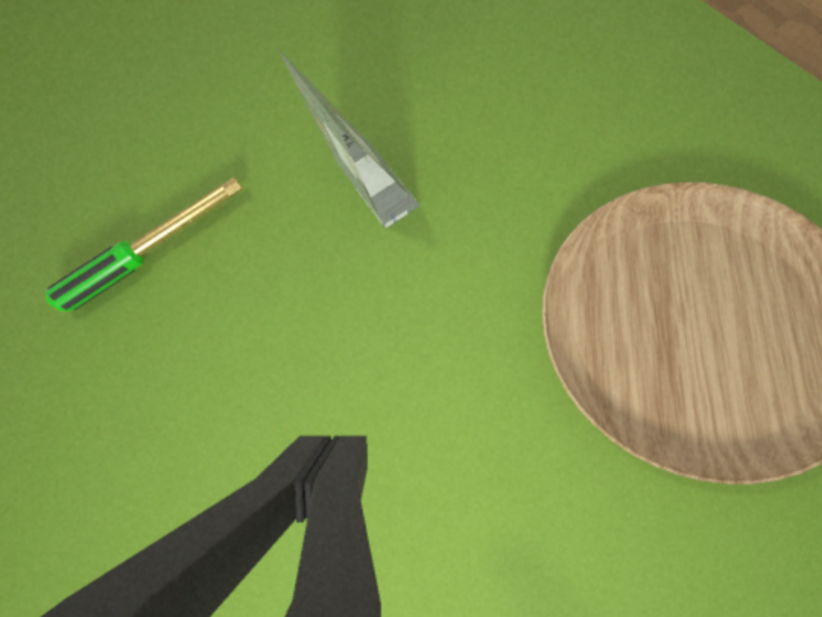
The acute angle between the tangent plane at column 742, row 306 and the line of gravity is 90°.
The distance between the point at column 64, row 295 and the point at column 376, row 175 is 215 mm.
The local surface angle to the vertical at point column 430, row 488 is 90°.
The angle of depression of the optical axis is 66°.
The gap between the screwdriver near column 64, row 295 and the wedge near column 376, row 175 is 65 mm.
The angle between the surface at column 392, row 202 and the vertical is 0°.
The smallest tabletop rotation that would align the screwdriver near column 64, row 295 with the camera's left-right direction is 34°.
